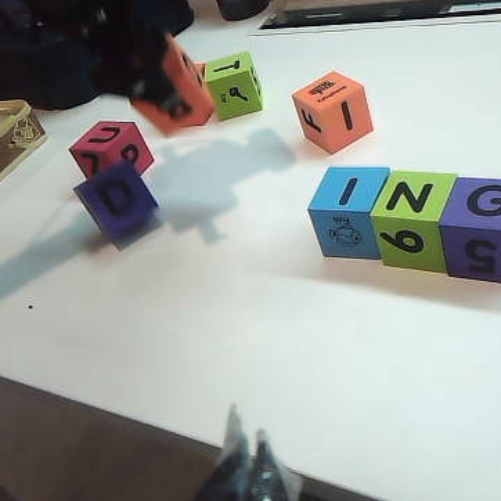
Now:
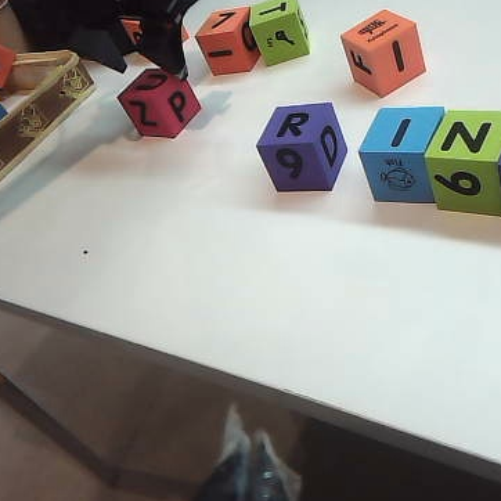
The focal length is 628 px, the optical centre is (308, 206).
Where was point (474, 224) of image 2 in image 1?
[417, 281]
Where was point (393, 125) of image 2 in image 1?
[341, 183]
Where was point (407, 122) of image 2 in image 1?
[354, 181]
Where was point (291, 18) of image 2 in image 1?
[244, 76]
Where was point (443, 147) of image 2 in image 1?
[388, 206]
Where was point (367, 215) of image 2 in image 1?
[316, 270]
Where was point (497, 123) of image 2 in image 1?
[438, 185]
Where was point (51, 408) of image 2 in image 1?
out of view
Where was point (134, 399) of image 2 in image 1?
[77, 455]
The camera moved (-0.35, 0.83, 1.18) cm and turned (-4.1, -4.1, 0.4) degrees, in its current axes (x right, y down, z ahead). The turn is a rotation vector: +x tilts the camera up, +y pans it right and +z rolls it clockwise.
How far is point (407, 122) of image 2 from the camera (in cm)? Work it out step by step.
In image 1: (354, 181)
Lens distortion: small
With the camera's turn undone = (354, 181) rotated by (4.1, 4.1, -0.4) degrees = (400, 135)
Shift in y = 135 - 122 = 13 px
Pixels from centre = 135 - 206 = -71 px
Depth = (focal length * move down - pixels from centre * move ahead) / shift = (628 * 0.83 - (-71) * 1.18) / 13 = (521.24 - (-83.78)) / 13 = 605.02 / 13 = 46.5 cm
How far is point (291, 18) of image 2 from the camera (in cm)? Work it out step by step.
In image 1: (244, 76)
Lens distortion: small
With the camera's turn undone = (244, 76) rotated by (4.1, 4.1, -0.4) degrees = (287, 29)
Shift in y = 29 - 18 = 11 px
Pixels from centre = 29 - 206 = -177 px
Depth = (focal length * move down - pixels from centre * move ahead) / shift = (628 * 0.83 - (-177) * 1.18) / 11 = (521.24 - (-208.86)) / 11 = 730.1 / 11 = 66.4 cm
